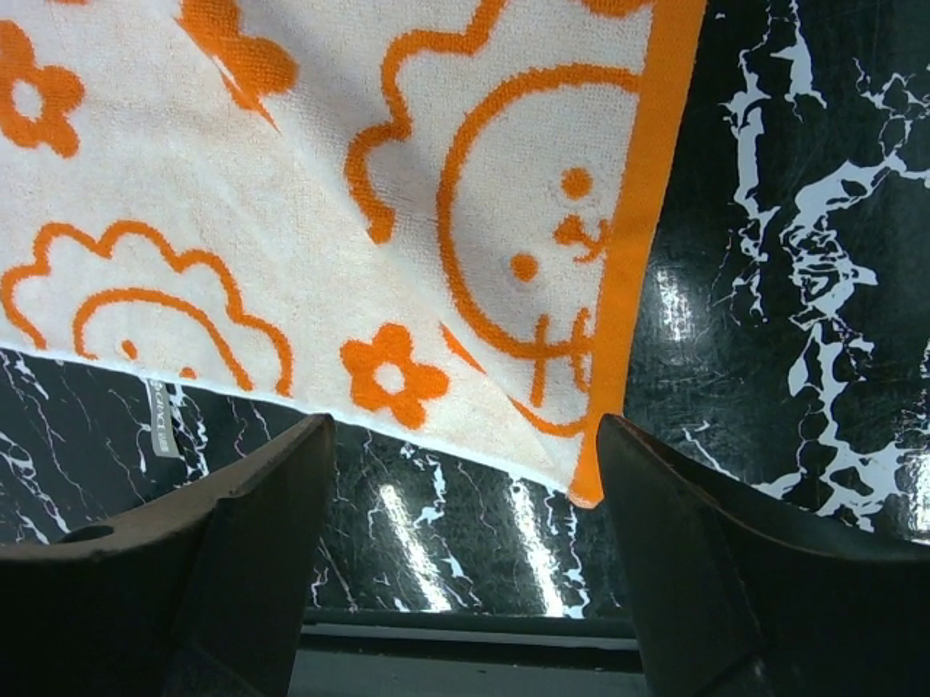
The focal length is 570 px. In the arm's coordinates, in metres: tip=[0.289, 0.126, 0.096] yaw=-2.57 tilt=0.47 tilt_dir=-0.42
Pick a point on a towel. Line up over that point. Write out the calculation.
Towel: pixel (372, 214)
Spot straight below the gripper: (520, 316)
Error right in the image ≈ -0.055 m
Error up in the image ≈ 0.037 m
Image right, in the arm's axes = (cos(yaw), sin(yaw)) = (cos(-2.57), sin(-2.57)) = (-0.841, -0.541)
Image up, in the arm's axes = (-sin(yaw), cos(yaw)) = (0.541, -0.841)
Move = error right × image right + error up × image up = -0.055 × (-0.841, -0.541) + 0.037 × (0.541, -0.841) = (0.066, -0.001) m
New position = tip + move = (0.289, 0.126) + (0.066, -0.001) = (0.355, 0.125) m
Length of the move = √(0.066² + (-0.001)²) = 0.066 m
Lined up to begin with (within 0.02 m)? 0.066 ≥ 0.02, so no
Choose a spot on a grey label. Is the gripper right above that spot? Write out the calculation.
Grey label: pixel (163, 431)
Spot straight below the gripper: (520, 316)
Error right in the image ≈ -0.203 m
Error up in the image ≈ -0.098 m
Image right, in the arm's axes = (cos(yaw), sin(yaw)) = (cos(-2.57), sin(-2.57)) = (-0.841, -0.541)
Image up, in the arm's axes = (-sin(yaw), cos(yaw)) = (0.541, -0.841)
Move = error right × image right + error up × image up = -0.203 × (-0.841, -0.541) + (-0.098) × (0.541, -0.841) = (0.118, 0.192) m
New position = tip + move = (0.289, 0.126) + (0.118, 0.192) = (0.407, 0.318) m
Length of the move = √(0.118² + 0.192²) = 0.225 m
Lined up (within 0.02 m)? 0.225 ≥ 0.02, so no
